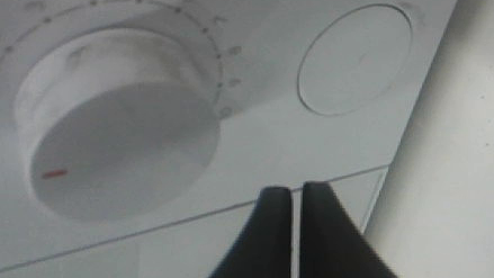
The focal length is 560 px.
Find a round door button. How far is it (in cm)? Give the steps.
Position in the image: (356, 59)
Edges: (302, 101), (407, 19)
Span in pixels = √((407 − 302)² + (101 − 19)²) = 133 px
Real span ≈ 3.5 cm
Distance = focal length × real span / span in pixels = 560 × 3.5 / 133 = 14.7 cm
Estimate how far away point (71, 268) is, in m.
0.14
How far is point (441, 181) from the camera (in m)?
0.19
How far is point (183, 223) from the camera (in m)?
0.15
